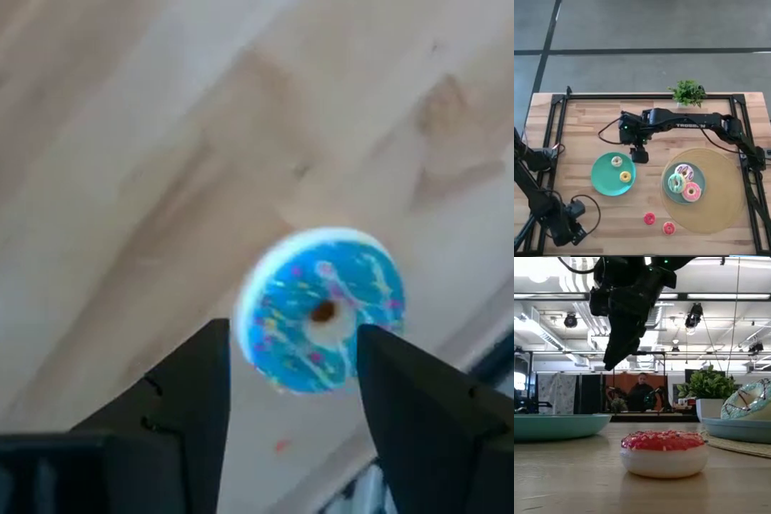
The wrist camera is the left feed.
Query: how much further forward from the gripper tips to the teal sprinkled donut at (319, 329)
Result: Close to 1.8 cm.
